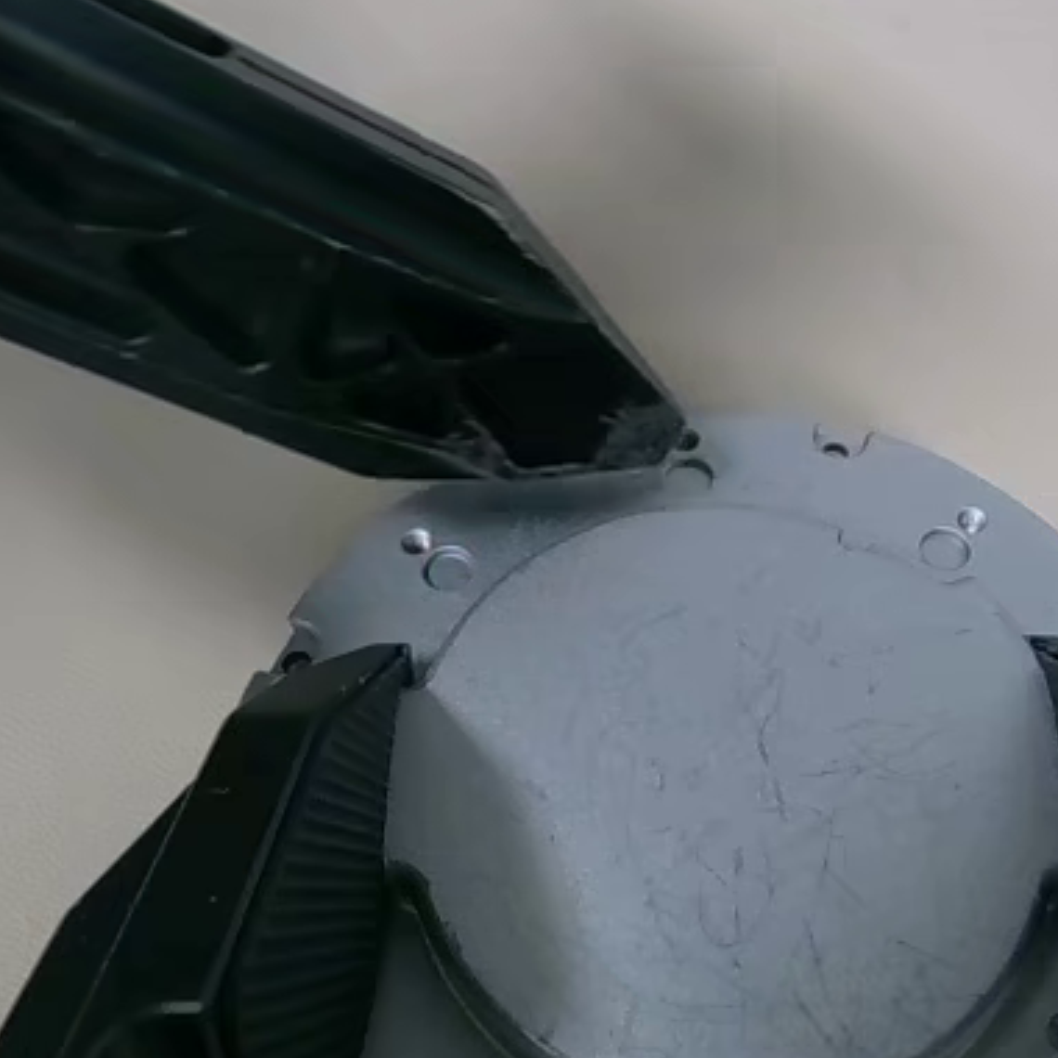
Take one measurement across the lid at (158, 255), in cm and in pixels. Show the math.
Real size ≈ 2.8 cm
Edges: (99, 371), (260, 56)
Apparent size = √((260 - 99)² + (371 - 56)²) = 354 px
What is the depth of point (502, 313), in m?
0.093
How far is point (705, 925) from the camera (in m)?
0.086
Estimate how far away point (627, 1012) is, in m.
0.082
